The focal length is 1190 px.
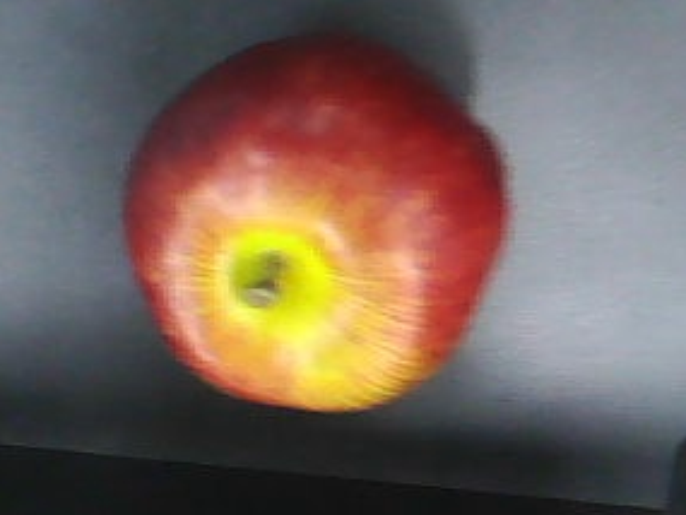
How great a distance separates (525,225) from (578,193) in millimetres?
14

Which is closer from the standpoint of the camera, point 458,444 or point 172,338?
point 172,338

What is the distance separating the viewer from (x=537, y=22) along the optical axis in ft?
0.903

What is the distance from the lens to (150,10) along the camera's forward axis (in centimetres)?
28.4

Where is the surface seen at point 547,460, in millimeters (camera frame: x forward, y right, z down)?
(305, 50, 51)

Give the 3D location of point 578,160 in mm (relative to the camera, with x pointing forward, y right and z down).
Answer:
(283, 54, -22)

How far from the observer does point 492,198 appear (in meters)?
0.218

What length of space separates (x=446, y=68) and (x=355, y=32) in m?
0.023

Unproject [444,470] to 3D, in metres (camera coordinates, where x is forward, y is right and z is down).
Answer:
(0.308, 0.025, 0.054)

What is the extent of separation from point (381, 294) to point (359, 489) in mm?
106

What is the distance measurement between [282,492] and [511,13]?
0.128 metres

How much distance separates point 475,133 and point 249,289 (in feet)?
0.164

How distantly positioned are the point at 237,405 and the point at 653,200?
11.4 cm

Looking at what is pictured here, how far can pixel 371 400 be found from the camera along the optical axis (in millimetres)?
226

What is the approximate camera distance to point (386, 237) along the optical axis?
0.686 feet

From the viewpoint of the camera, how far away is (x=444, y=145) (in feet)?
0.694

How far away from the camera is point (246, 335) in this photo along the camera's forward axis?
219 mm

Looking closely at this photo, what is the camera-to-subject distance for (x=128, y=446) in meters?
0.315

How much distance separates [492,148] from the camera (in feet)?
0.735

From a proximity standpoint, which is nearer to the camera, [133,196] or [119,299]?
[133,196]

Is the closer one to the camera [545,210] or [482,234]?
[482,234]
